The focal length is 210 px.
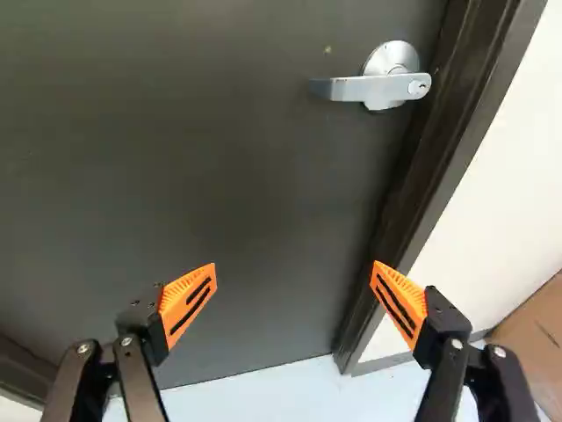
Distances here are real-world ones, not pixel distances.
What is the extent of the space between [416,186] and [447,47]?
0.191 meters

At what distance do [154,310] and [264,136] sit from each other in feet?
0.872

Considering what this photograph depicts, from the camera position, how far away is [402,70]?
0.274 m

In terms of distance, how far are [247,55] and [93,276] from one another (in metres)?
0.489

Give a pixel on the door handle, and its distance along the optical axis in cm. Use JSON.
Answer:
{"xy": [368, 88], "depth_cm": 23.6}

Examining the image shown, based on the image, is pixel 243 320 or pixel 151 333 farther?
pixel 243 320

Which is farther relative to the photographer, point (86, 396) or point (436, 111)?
point (436, 111)

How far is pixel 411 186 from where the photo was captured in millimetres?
366

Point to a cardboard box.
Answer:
(537, 338)

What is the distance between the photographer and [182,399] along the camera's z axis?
2.609ft

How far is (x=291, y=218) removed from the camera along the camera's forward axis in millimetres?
415

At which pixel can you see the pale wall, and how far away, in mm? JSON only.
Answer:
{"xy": [500, 193], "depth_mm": 400}

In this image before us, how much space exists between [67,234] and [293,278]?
1.467ft

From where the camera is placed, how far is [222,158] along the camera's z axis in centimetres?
32.1

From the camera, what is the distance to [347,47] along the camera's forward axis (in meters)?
0.265

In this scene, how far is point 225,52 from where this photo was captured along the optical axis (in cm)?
24.7

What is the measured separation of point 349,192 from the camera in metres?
0.403

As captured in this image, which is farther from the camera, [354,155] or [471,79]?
[354,155]

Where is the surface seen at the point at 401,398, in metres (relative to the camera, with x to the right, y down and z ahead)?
(0.445, 0.703, 0.812)

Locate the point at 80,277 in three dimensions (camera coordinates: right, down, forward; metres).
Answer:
(-0.414, 0.114, 0.409)
